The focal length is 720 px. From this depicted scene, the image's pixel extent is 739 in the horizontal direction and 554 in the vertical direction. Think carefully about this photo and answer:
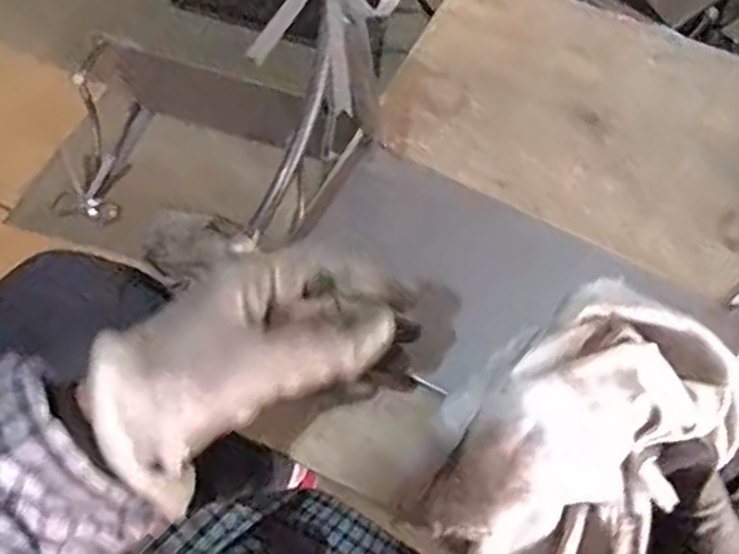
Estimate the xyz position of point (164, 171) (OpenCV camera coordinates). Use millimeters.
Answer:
(-286, -150, 1107)

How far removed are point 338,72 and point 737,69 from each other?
34.2cm

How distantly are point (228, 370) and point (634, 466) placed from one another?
0.578 ft

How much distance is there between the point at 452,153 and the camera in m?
0.561

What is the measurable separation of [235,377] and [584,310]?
0.154 m

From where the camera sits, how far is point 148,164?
109.7cm

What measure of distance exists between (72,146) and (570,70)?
728 mm

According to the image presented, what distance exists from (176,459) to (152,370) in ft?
0.137

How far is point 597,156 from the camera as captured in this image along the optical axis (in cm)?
55.0

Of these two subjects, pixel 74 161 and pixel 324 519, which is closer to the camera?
pixel 324 519

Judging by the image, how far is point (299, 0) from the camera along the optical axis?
42.2cm

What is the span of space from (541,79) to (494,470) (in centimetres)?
38.2

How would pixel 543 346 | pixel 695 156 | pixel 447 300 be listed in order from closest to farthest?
pixel 543 346, pixel 447 300, pixel 695 156

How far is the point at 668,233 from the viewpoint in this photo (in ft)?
1.685

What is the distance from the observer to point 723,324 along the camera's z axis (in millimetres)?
472

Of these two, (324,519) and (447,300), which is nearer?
(447,300)

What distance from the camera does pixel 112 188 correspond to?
1.083 metres

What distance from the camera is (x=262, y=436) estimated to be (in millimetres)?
483

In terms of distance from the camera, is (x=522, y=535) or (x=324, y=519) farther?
(x=324, y=519)

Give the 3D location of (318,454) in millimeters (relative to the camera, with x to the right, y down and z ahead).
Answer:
(-32, 118, 486)

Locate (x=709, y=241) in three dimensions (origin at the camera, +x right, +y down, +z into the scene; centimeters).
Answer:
(25.0, -2.7, 50.3)

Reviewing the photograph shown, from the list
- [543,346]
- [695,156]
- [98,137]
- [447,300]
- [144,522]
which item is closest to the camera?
[543,346]

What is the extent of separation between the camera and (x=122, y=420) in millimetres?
313
